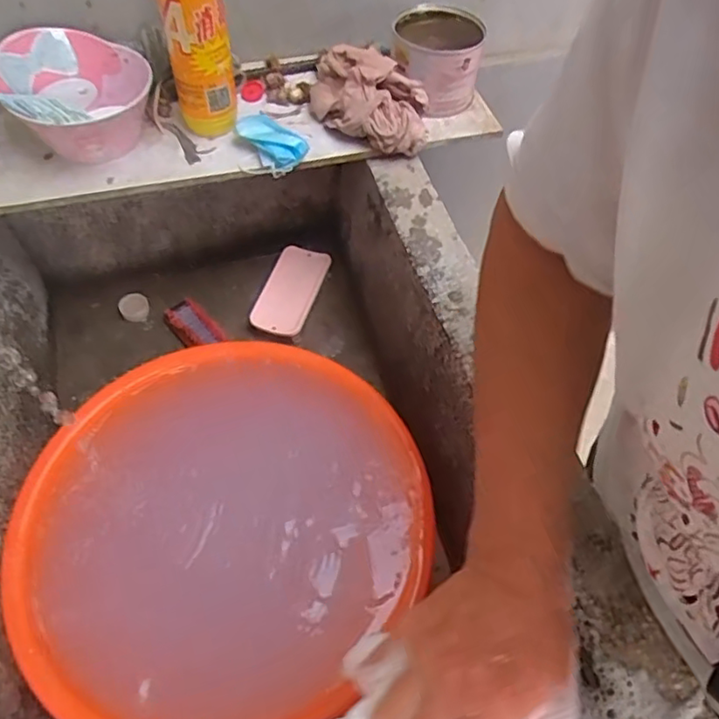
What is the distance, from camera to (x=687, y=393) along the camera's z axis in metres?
0.23

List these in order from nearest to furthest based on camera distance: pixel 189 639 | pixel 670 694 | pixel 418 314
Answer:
pixel 670 694
pixel 189 639
pixel 418 314

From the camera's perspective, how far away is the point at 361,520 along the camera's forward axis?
20.82 inches

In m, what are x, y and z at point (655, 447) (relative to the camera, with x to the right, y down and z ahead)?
(0.128, 0.038, 0.265)

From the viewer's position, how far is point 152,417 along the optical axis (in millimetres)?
579

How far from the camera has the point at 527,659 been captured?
12.67 inches

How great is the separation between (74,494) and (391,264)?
0.37 m

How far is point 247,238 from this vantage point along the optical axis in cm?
78.5

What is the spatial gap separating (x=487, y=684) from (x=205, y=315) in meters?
0.56

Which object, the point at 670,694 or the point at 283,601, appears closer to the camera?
the point at 670,694

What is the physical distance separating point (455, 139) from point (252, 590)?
47.7 centimetres

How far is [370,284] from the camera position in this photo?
703 mm

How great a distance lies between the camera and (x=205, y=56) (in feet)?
1.79

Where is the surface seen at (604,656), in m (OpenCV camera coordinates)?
(0.153, 0.185, 0.391)

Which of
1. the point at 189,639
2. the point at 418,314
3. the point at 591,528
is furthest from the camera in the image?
the point at 418,314

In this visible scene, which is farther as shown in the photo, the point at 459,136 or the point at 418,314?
the point at 459,136

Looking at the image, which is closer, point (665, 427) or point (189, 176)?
point (665, 427)

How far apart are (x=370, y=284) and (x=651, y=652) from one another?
1.462ft

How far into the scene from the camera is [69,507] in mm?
540

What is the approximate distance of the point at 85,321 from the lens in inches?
30.29

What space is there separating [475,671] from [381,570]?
19.9 centimetres

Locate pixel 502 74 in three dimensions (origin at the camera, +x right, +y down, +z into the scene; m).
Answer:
(0.187, -0.372, 0.777)

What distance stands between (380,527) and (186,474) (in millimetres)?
181
